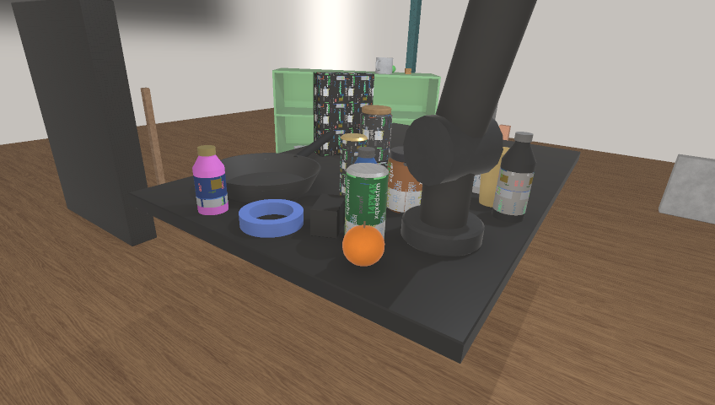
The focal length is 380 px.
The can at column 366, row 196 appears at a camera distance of 565 millimetres.
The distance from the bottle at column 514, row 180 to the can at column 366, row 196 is 295 millimetres.
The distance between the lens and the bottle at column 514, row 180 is 681 millimetres.
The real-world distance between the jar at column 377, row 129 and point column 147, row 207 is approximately 569 millimetres.
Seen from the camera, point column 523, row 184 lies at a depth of 681 millimetres.
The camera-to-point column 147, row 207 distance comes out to 747 millimetres.
